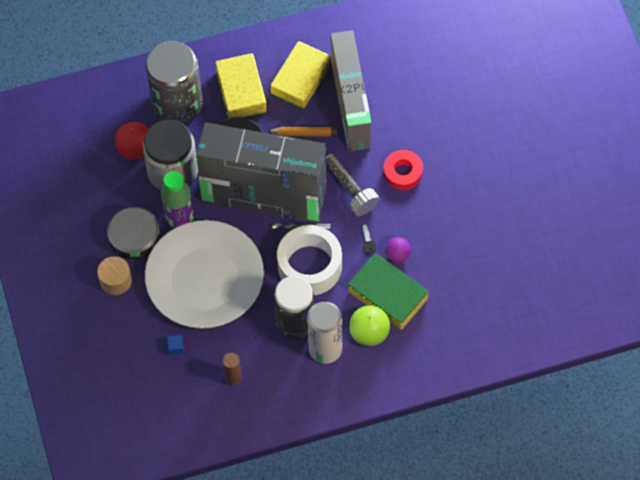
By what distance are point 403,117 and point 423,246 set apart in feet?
0.809

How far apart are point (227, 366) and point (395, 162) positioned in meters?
0.481

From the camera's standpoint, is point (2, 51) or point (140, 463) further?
point (2, 51)

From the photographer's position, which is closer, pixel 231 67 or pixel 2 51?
pixel 231 67

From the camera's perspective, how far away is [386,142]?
11.855 feet

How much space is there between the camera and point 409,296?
11.332 feet

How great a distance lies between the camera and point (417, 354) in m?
3.442

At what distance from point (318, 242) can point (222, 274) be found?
0.167 m

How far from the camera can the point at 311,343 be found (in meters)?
3.386

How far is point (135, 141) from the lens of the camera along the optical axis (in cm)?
355.9

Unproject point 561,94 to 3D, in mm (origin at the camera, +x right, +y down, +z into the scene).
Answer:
(414, -250, 3649)

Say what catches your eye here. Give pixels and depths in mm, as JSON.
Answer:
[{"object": "marker", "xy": [305, 131], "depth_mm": 3608}, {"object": "jar", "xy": [169, 152], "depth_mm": 3485}]

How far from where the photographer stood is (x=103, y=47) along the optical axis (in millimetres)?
4742

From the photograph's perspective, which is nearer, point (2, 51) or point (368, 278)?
point (368, 278)

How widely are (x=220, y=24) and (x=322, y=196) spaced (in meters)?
1.323

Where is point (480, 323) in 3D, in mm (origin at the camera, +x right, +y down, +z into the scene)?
(261, 136, 3464)

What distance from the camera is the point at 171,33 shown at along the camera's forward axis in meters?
4.756

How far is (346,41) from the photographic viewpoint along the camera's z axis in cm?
359.6
